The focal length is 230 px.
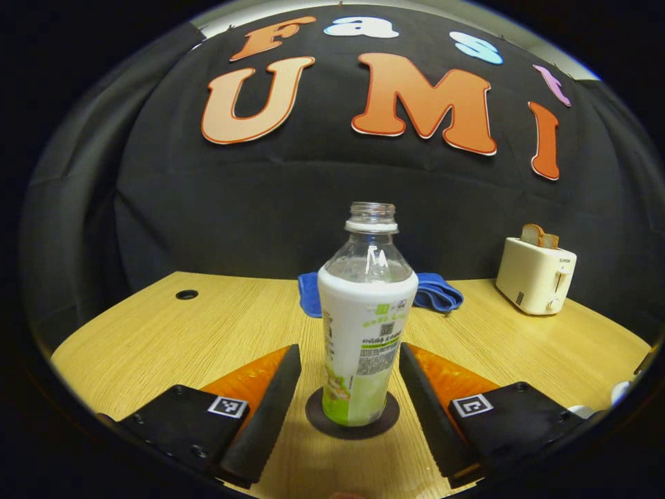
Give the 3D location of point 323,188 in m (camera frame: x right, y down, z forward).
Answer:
(-0.019, -0.132, 0.409)

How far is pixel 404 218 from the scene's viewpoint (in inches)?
16.69

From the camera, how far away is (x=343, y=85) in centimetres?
33.6

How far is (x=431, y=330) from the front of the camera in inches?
10.95

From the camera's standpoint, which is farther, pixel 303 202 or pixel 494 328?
pixel 303 202

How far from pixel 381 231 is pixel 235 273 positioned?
0.47 m

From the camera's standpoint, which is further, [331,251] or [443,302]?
[331,251]

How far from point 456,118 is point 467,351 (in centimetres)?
48.7

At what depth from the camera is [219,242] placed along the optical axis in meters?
0.46

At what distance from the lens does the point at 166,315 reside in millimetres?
281

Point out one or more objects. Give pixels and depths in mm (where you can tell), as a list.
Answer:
- uncapped water bottle [367, 326]
- dark round coaster [354, 432]
- wooden table [168, 339]: 222 mm

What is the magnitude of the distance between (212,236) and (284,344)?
339 millimetres

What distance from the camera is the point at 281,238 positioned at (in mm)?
450

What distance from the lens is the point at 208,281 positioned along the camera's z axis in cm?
45.3

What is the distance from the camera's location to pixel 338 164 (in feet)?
1.28

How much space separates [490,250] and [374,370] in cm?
50.7

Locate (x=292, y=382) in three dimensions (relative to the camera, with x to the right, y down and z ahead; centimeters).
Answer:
(-2.7, 9.6, 11.7)

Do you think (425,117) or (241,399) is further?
(425,117)
